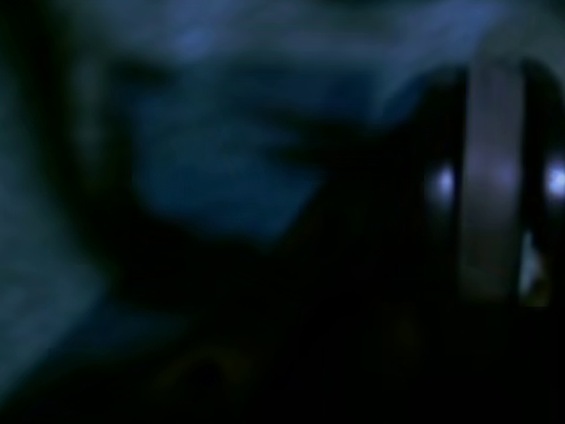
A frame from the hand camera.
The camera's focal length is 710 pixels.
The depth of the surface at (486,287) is 10.2 centimeters.
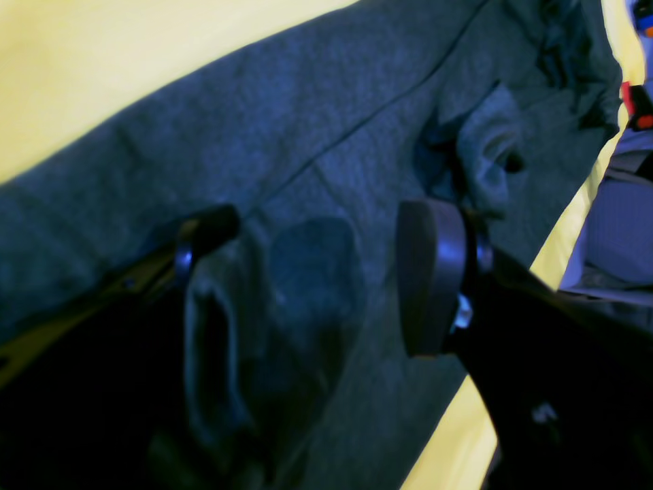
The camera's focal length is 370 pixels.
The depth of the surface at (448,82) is 18.7 centimeters.
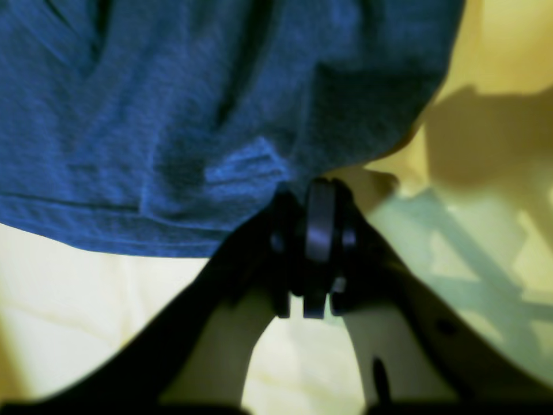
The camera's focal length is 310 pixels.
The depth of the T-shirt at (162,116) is 15.9 centimeters.
